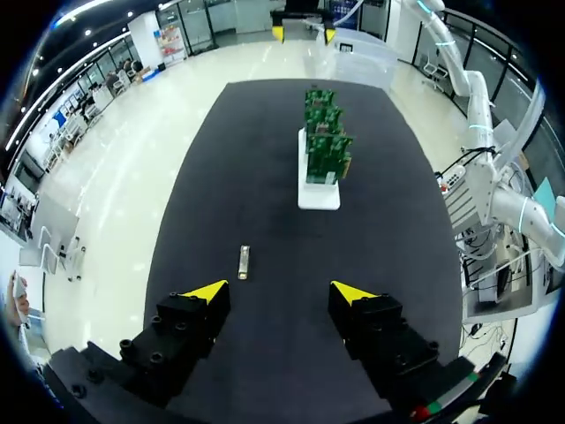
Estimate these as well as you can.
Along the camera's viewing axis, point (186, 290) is 28 cm out.
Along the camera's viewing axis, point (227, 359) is 23 cm out.
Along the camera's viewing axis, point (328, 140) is 24 cm out.
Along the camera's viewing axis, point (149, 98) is 239 cm out.
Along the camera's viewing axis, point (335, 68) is 168 cm out.
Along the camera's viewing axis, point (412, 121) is 171 cm out.
